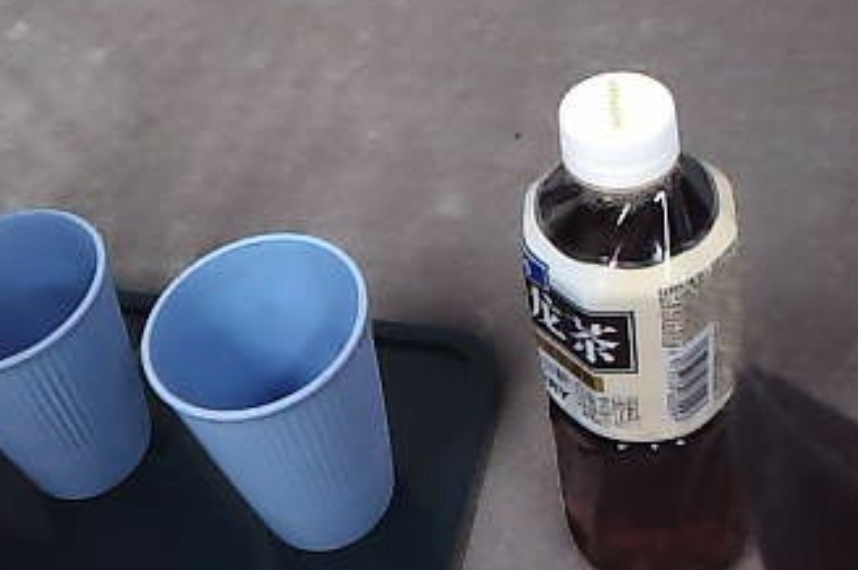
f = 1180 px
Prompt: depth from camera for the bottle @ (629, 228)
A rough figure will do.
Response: 32 centimeters

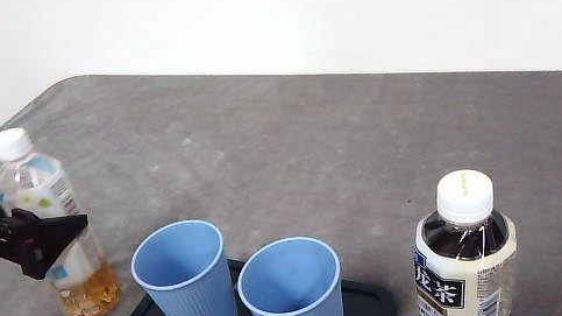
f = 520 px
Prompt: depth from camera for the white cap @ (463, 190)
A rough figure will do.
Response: 30 centimeters

